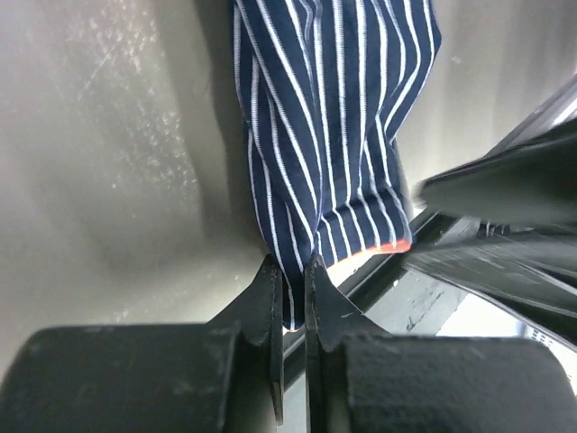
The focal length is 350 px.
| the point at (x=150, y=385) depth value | 3.7 cm |
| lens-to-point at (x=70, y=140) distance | 9.4 cm |
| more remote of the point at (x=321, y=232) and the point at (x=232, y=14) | the point at (x=321, y=232) |
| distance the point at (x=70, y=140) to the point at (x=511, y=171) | 14.5 cm |
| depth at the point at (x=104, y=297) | 11.4 cm |
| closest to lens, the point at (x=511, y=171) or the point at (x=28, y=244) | the point at (x=28, y=244) |
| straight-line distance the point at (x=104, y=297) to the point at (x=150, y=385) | 9.1 cm |
